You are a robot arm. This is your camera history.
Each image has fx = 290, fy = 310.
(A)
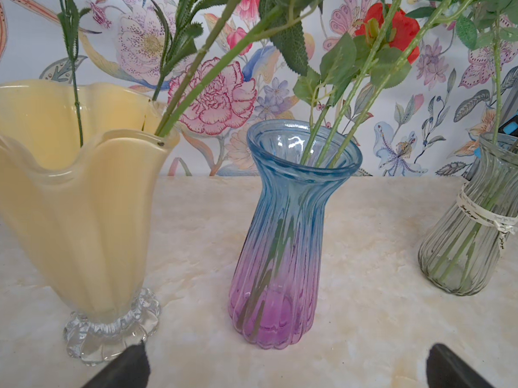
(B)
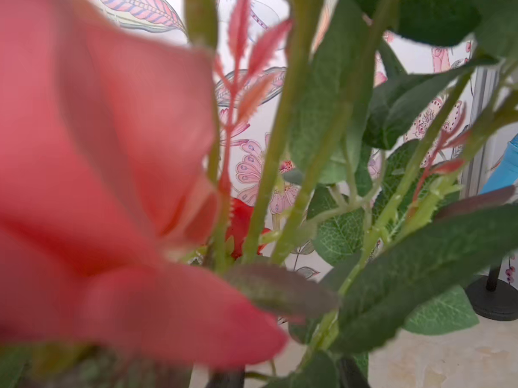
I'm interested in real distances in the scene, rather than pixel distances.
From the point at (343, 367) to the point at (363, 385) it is 0.008 m.
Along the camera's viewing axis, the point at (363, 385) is 0.071 m out.
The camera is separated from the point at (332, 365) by 0.075 m.
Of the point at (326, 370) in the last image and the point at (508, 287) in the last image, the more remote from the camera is the point at (508, 287) in the last image.
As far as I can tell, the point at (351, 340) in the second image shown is 0.077 m from the camera.
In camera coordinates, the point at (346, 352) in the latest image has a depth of 0.080 m.
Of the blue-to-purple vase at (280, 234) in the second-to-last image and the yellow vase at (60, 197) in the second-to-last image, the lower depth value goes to the yellow vase.
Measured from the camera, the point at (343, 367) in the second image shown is 0.078 m away.
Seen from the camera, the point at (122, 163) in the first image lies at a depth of 0.202 m.
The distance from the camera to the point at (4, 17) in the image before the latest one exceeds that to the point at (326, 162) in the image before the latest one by 0.166 m.
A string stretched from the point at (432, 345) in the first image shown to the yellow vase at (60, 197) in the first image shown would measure 0.410 m.
